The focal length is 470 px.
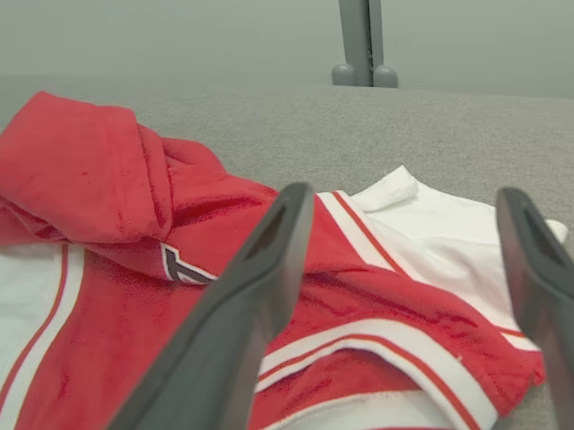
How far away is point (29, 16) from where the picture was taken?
3.036 feet

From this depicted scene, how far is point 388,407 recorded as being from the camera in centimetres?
19.6

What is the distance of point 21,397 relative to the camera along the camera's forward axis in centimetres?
24.2

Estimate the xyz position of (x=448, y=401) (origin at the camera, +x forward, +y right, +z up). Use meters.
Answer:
(0.173, 0.060, -0.071)

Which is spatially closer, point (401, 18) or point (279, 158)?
point (279, 158)

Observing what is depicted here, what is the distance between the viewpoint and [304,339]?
0.733ft

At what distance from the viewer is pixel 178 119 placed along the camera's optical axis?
42.9 centimetres

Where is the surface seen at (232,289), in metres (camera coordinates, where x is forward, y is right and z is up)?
(0.083, -0.008, -0.012)

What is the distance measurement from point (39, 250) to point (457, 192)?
257mm

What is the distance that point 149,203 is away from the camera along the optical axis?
0.253 metres

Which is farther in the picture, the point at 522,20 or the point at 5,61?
the point at 5,61

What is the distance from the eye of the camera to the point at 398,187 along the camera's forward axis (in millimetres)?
278

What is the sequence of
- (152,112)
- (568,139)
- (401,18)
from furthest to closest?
(401,18) → (152,112) → (568,139)

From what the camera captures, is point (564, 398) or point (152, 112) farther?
point (152, 112)

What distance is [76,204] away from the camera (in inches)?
9.93

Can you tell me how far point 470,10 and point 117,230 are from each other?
1.872 ft

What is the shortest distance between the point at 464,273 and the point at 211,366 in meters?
0.183

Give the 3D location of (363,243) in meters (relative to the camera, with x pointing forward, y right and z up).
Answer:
(0.246, 0.039, -0.015)

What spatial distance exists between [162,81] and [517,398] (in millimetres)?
467

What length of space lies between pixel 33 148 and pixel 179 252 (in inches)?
3.78

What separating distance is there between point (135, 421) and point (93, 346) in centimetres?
20.6

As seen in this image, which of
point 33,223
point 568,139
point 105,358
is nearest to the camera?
point 105,358

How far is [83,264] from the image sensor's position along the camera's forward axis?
30.1 cm
